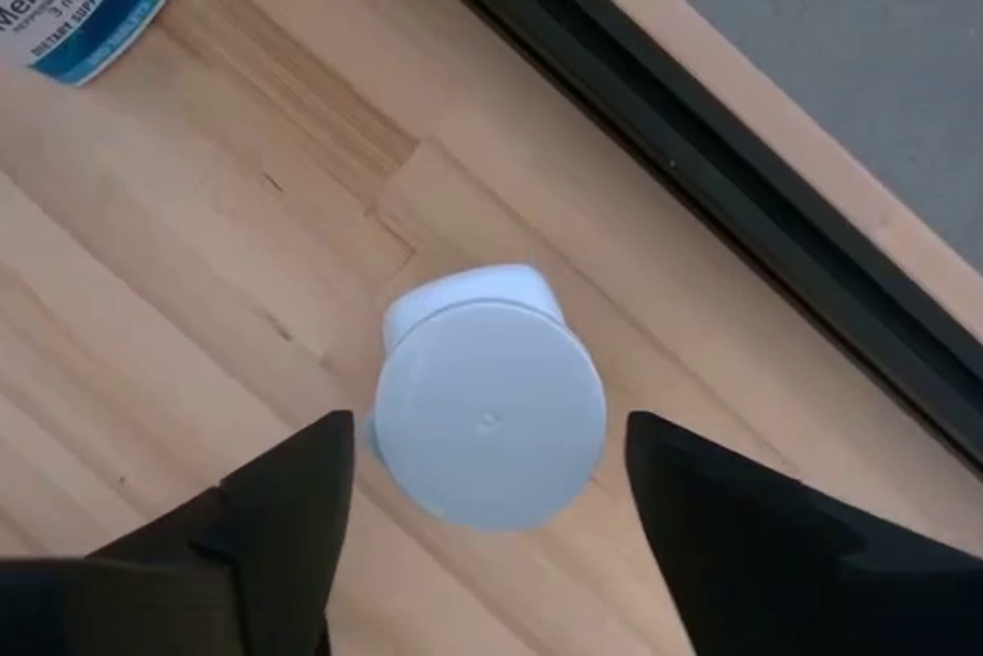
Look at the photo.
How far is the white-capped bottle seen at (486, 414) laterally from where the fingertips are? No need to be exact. Roughly 3 mm to the left for the white-capped bottle seen at (486, 414).
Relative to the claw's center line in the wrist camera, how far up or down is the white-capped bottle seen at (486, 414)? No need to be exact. Shift 8 mm up to line up.
